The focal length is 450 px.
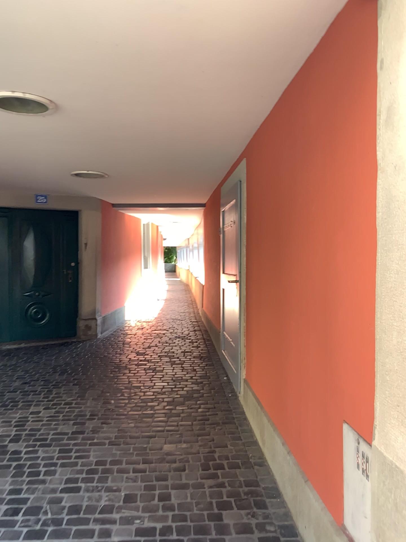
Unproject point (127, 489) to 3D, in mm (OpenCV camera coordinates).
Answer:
(-421, 1199, 2463)

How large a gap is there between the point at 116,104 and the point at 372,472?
87.7 inches

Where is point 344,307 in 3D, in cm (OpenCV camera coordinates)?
(51, 14, 164)

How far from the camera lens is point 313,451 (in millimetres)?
1966

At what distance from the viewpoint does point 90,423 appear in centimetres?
335

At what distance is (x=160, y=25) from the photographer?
172 cm

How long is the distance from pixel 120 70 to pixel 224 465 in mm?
2273

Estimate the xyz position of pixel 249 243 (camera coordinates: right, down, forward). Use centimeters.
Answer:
(34, -19, 338)

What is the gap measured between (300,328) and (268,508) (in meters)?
0.94

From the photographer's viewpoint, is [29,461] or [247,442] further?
[247,442]

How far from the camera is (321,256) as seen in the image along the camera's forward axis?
6.23ft

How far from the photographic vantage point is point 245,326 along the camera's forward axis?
3.61 m

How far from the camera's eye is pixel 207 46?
1.90 meters

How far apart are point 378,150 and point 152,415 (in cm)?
283

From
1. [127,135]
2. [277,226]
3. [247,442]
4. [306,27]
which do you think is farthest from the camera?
[127,135]

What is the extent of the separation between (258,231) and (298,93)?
1.14 meters

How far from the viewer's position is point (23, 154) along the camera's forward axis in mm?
3779

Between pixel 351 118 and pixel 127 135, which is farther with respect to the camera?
pixel 127 135

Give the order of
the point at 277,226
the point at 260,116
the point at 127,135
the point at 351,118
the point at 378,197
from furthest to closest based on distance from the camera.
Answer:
the point at 127,135, the point at 260,116, the point at 277,226, the point at 351,118, the point at 378,197

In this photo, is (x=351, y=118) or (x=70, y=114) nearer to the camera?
(x=351, y=118)

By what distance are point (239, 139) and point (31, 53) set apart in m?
1.77

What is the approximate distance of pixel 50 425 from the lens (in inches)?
131

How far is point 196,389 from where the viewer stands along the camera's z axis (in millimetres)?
4152
